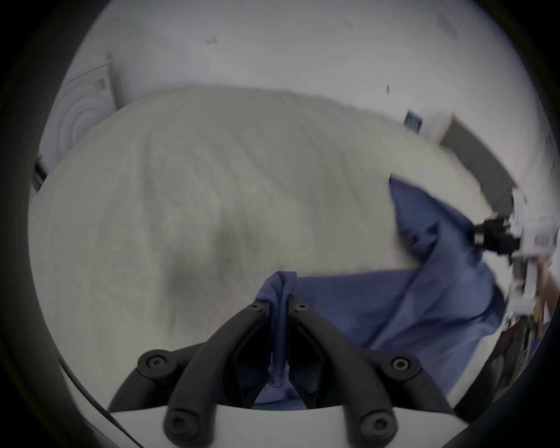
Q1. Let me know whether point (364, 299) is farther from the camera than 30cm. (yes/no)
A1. no

